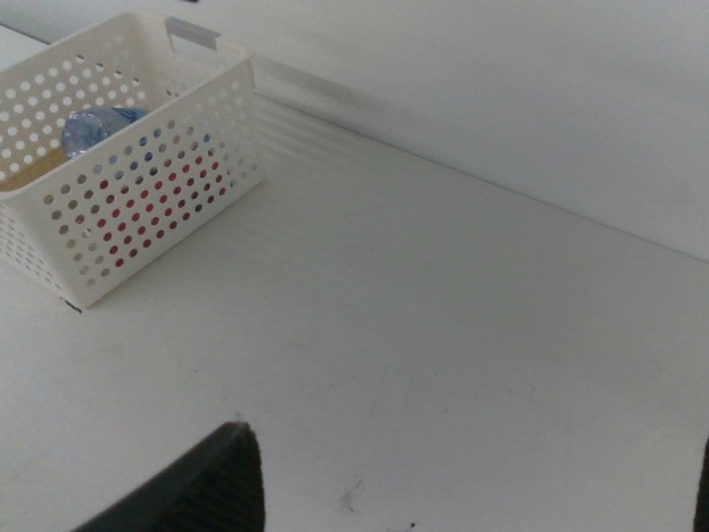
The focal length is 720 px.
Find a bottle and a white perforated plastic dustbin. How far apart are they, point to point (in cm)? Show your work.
Bottle: at (94, 124), depth ≈ 64.7 cm
White perforated plastic dustbin: at (80, 227), depth ≈ 58.9 cm
Gap across the image ≈ 9.9 cm
Depth gap = 64.7 − 58.9 = 5.8 cm
Distance = √(gap across the image² + depth gap²) = √(9.9² + 5.8²) = 11.5 cm
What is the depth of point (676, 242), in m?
0.691
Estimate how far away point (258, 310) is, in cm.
64.6
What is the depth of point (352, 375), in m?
0.594
